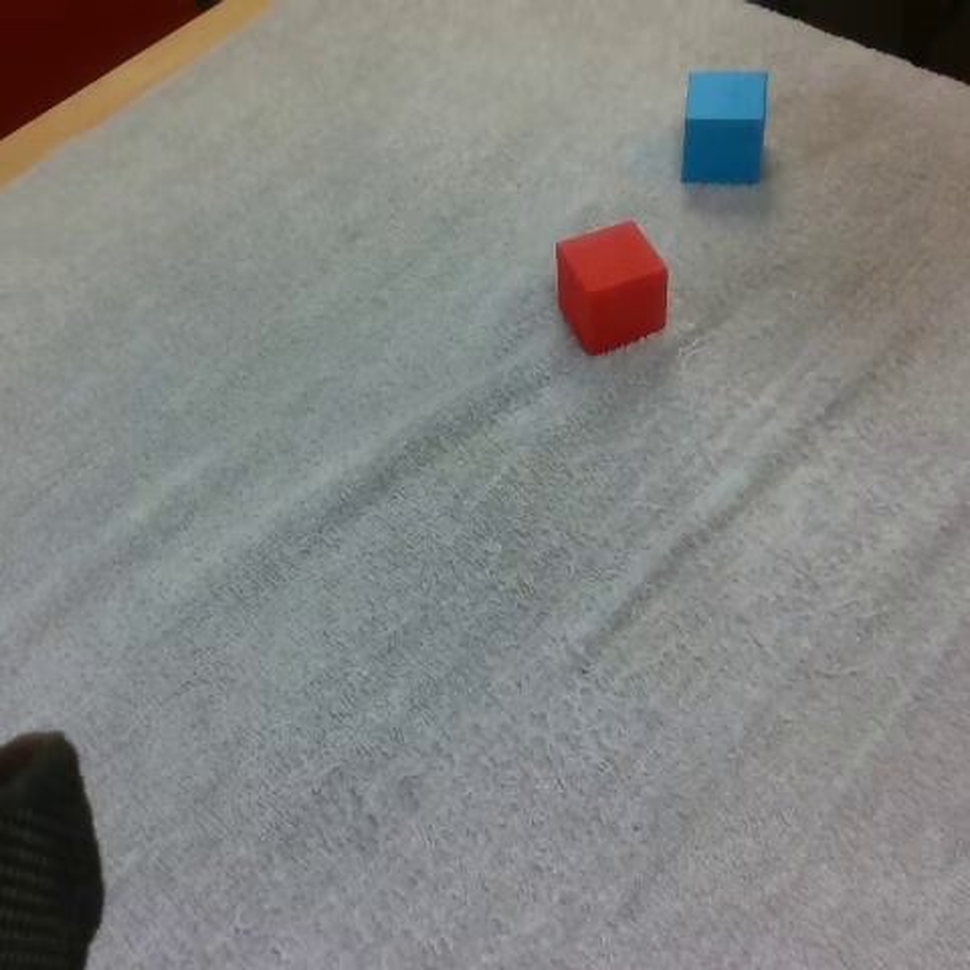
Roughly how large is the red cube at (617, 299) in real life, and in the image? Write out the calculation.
Actual size ≈ 5.3 cm
Edges: (594, 230), (631, 341)
Size in pixels = √((631 - 594)² + (341 - 230)²) = 117 px
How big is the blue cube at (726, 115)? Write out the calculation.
Actual size ≈ 5.4 cm
Edges: (722, 182), (729, 71)
Size in pixels = √((729 - 722)² + (182 - 71)²) = 111 px
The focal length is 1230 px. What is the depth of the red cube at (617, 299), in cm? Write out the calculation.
Depth = focal length × actual size / size in pixels = 1230 × 5.3 / 117 = 55.7 cm
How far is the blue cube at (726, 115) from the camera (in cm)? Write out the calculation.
Depth = focal length × actual size / size in pixels = 1230 × 5.4 / 111 = 59.8 cm
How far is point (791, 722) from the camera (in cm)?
44.8
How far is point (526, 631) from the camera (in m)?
0.482
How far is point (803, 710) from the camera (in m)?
0.451
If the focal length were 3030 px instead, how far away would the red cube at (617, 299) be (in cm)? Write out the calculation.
Depth = focal length × actual size / size in pixels = 3030 × 5.3 / 117 = 137.3 cm
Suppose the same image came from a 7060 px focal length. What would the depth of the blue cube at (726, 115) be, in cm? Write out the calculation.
Depth = focal length × actual size / size in pixels = 7060 × 5.4 / 111 = 343.5 cm
